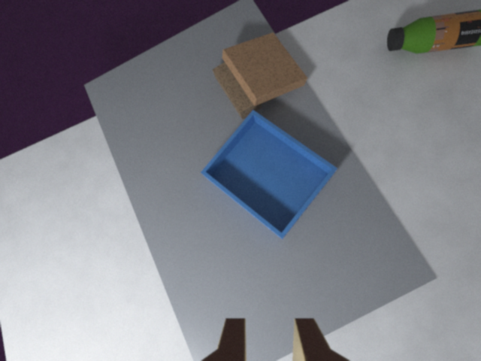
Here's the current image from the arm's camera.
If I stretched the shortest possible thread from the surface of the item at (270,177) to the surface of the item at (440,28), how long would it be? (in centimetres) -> 19.2 centimeters
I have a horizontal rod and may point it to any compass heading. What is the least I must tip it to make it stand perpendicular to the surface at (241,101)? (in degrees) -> 90°
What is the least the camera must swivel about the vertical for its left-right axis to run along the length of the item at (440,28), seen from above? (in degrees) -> 3°
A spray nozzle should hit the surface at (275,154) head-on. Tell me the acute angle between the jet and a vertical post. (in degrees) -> 0°
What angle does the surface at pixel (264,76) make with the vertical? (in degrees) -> 72°
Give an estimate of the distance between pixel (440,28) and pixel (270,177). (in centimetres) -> 30.2 centimeters
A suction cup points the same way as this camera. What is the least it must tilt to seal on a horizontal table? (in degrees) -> 16°
